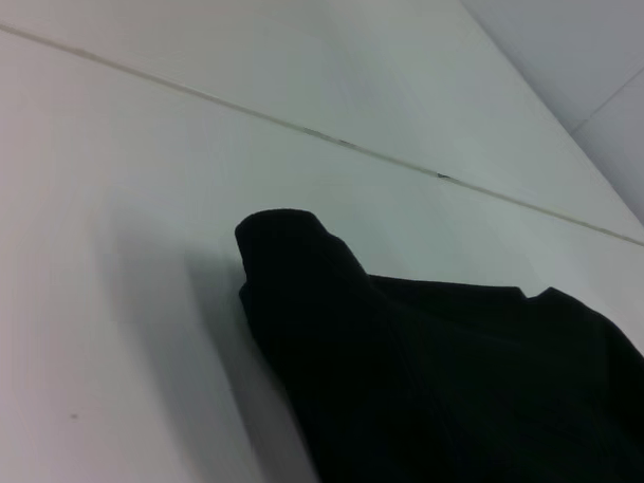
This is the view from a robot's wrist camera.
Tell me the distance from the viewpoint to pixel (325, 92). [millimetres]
Around 456 millimetres.
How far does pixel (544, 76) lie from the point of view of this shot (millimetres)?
Around 968 millimetres.
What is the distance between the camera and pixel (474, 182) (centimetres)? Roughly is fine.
Around 54 centimetres.
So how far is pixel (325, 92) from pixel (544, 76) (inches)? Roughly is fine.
Around 25 inches.
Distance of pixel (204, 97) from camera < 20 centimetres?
No.
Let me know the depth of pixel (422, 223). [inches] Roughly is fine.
Around 17 inches.
